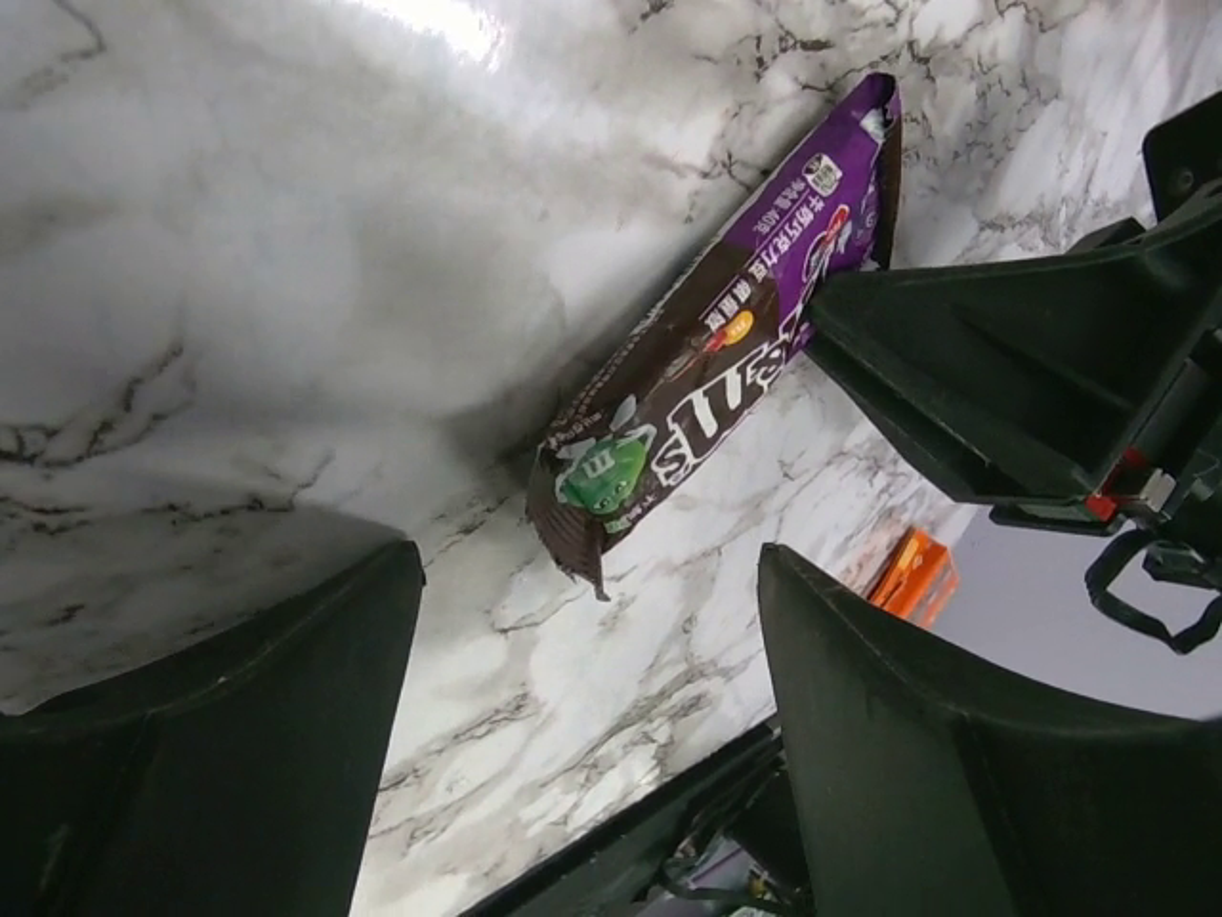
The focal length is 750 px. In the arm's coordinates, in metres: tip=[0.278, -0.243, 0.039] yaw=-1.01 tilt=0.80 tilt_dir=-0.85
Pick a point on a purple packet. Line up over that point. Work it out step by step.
Purple packet: at (701, 358)
Spot straight below the gripper: (524, 514)
Error right in the picture ≈ 0.044 m
Error up in the picture ≈ 0.023 m
Picture right, in the arm's axes = (cos(yaw), sin(yaw)) = (cos(-1.01), sin(-1.01)) = (0.532, -0.847)
Picture up, in the arm's axes = (-sin(yaw), cos(yaw)) = (0.847, 0.532)
Move = error right * picture right + error up * picture up = 0.044 * (0.532, -0.847) + 0.023 * (0.847, 0.532) = (0.043, -0.025) m
Target = tip + move = (0.278, -0.243) + (0.043, -0.025) = (0.321, -0.268) m
Length of the move = sqrt(0.043^2 + (-0.025)^2) = 0.050 m
Lined up already (within 0.02 m)? 0.050 >= 0.02, so no
